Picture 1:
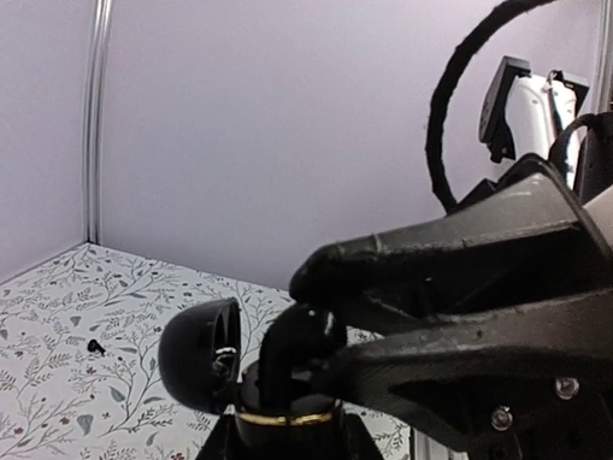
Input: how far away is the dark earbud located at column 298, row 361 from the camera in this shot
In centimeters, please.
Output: 7.3 cm
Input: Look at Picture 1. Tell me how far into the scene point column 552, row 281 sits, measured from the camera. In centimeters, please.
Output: 9.9 cm
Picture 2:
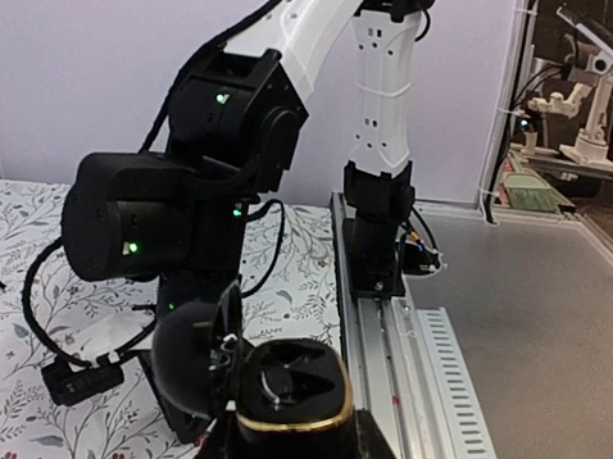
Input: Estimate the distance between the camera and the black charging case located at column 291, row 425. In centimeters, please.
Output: 7.1 cm
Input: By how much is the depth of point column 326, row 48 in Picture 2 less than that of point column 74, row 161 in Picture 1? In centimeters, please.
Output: 49.5 cm
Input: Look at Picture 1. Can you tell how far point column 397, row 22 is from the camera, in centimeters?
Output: 65.9 cm
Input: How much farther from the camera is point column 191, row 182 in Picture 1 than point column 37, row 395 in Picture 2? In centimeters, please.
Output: 48.5 cm
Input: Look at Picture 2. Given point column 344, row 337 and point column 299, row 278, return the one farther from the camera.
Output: Point column 299, row 278
